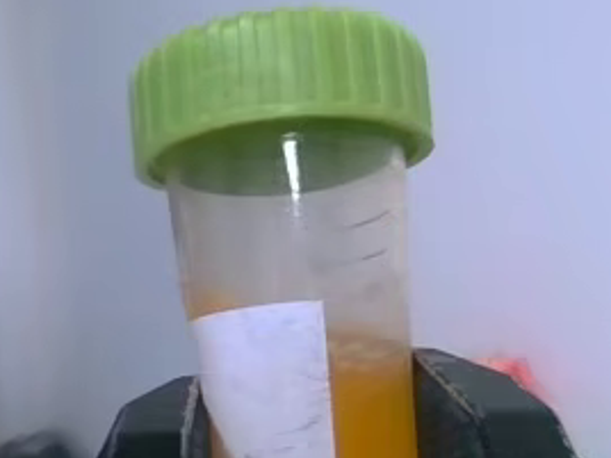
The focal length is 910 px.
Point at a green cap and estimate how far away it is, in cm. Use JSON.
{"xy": [283, 64], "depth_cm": 8.4}
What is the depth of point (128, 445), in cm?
7.8
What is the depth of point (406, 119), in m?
0.089
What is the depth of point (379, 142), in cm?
9.0
